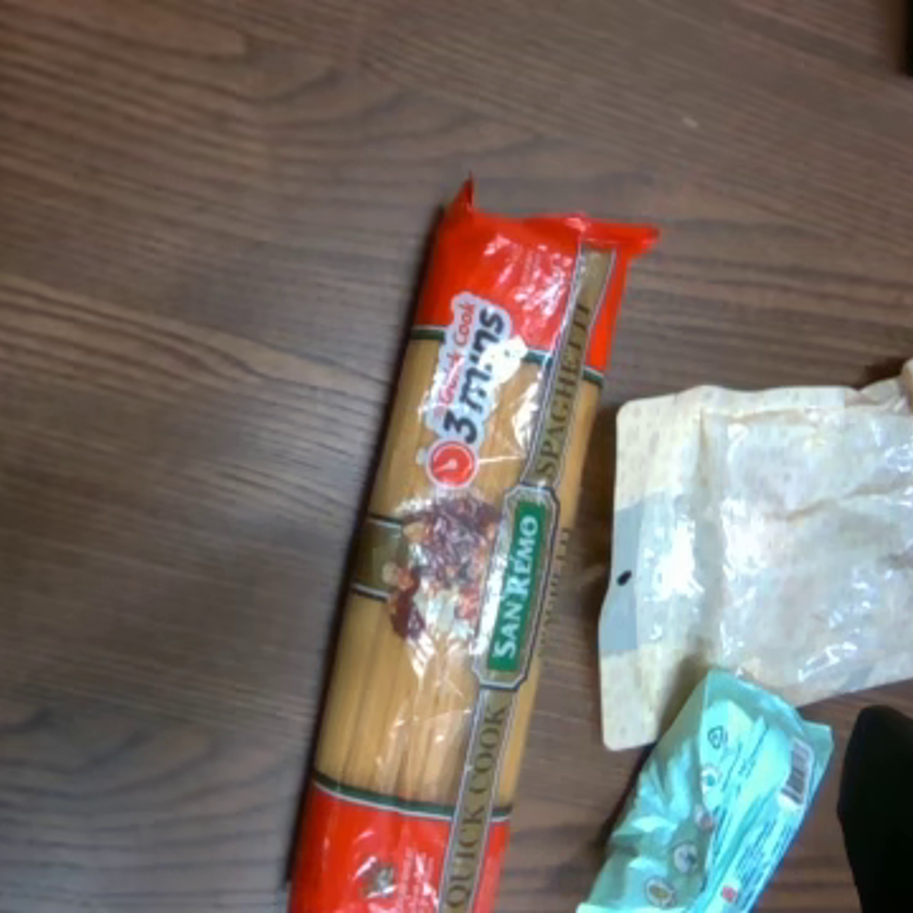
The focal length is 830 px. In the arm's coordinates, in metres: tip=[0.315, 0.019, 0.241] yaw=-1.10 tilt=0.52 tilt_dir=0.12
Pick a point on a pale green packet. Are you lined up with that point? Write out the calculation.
Pale green packet: at (734, 772)
Spot straight below the gripper: (279, 557)
Gap right in the image: about 0.188 m
Gap up in the image: about -0.089 m
Image right, in the arm's axes = (cos(yaw), sin(yaw)) = (cos(-1.10), sin(-1.10)) = (0.454, -0.891)
Image up, in the arm's axes = (-sin(yaw), cos(yaw)) = (0.891, 0.454)
Move = gap right * image right + gap up * image up = 0.188 * (0.454, -0.891) + (-0.089) * (0.891, 0.454) = (0.006, -0.208) m
Target = tip + move = (0.315, 0.019) + (0.006, -0.208) = (0.321, -0.189) m
Length of the move = sqrt(0.006^2 + (-0.208)^2) = 0.208 m
Lined up (within 0.02 m)? 0.208 >= 0.02, so no
